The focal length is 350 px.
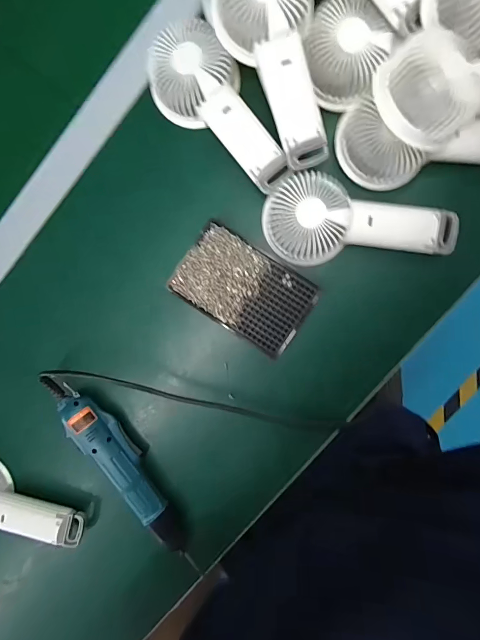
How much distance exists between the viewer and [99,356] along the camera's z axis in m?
0.42

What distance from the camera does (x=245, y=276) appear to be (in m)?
0.36

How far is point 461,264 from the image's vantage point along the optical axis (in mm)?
376

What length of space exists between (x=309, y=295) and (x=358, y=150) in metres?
0.14

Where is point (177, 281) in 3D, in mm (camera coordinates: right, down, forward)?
(-64, -39, 364)

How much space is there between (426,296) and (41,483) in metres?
0.50

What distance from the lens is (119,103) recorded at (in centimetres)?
39.3

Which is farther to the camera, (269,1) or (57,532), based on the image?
(57,532)

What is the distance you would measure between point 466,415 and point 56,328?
111.9 centimetres

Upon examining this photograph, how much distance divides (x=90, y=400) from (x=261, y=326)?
0.663 feet

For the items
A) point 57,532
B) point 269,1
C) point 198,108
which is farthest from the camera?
point 57,532

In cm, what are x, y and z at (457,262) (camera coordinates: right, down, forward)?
(23.3, -6.2, 37.7)

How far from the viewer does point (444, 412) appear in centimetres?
106.7

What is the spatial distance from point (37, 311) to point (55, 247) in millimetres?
77

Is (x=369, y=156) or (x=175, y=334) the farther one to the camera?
(x=175, y=334)

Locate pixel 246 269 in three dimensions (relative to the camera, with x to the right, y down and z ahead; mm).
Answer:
(7, -52, 361)

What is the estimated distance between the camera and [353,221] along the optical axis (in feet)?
1.10

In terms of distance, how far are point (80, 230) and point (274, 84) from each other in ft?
0.84

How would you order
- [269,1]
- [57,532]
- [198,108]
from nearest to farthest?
[269,1]
[198,108]
[57,532]

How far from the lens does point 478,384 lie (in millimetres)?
1041

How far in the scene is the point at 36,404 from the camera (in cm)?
40.6

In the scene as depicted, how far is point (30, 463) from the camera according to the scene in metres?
0.41

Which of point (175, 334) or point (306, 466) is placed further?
point (175, 334)
